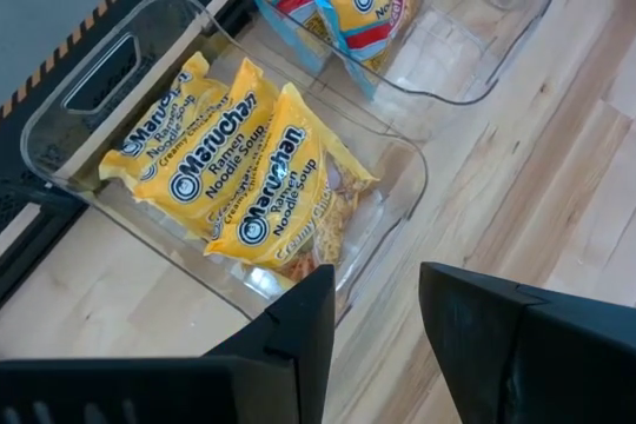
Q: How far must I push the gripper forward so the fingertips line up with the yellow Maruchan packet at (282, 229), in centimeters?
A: about 17.0 cm
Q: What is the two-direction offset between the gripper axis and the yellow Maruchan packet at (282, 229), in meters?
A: 0.055 m left; 0.052 m down
